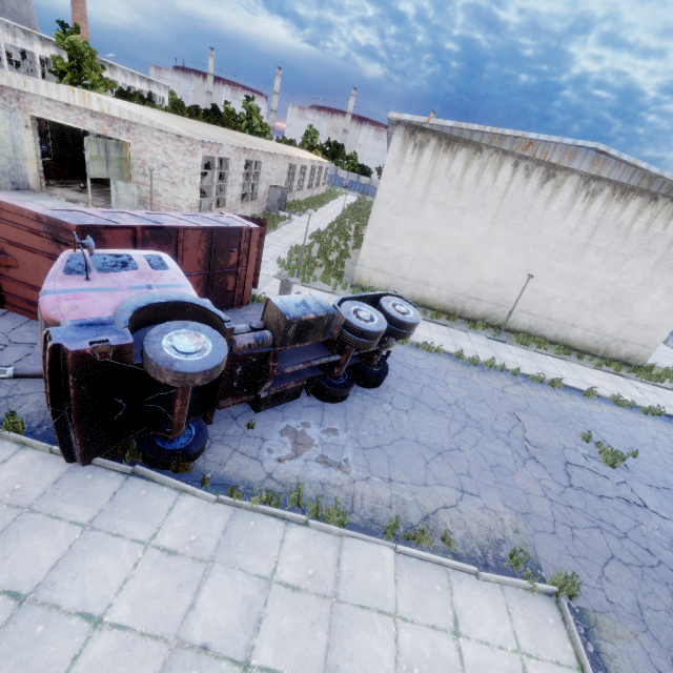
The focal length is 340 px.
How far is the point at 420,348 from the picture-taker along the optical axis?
13.9m

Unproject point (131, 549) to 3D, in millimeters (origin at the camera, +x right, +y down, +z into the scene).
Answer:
(-3129, 3258, 5148)

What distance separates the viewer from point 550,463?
9.39 metres

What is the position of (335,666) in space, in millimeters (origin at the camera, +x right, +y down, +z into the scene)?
(-7, 4455, 4547)

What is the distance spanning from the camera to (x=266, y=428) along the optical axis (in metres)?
7.97

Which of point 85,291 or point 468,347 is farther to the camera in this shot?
point 468,347

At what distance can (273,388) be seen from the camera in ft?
26.8

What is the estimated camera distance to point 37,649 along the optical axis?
4.02 m

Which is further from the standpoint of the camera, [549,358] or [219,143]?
[219,143]

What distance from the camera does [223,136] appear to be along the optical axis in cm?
2408

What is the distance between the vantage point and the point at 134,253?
22.2 feet

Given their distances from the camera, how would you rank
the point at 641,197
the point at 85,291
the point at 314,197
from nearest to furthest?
the point at 85,291 → the point at 641,197 → the point at 314,197

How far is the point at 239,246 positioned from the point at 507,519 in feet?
36.0

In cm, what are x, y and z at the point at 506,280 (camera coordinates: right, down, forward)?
(867, -287, 1717)

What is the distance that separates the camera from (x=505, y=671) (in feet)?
16.3

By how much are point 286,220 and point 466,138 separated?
18.7 m

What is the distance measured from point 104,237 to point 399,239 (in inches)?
498

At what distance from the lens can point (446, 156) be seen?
597 inches

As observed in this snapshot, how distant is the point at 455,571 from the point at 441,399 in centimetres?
547

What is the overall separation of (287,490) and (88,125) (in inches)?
851

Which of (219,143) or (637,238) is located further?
(219,143)

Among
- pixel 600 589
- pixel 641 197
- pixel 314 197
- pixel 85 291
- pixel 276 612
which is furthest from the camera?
pixel 314 197

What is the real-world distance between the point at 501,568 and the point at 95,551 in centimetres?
693
